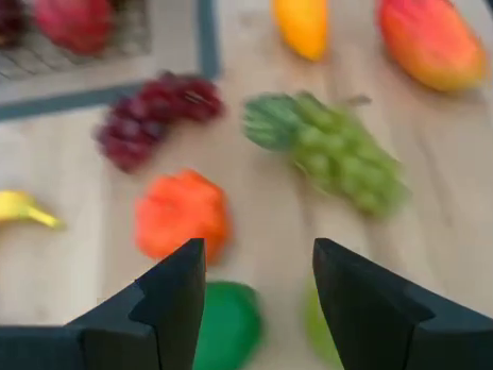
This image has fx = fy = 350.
**Drawing a vertical divider line midway between the red round toy apple located at (73,20) and the green fruit located at (230,335), which side of it is the green fruit located at (230,335) on, right or left?**
right

**Which of the red round toy apple located at (73,20) or the green fruit located at (230,335) would a right-to-left scan of the image pass over first?**
the green fruit

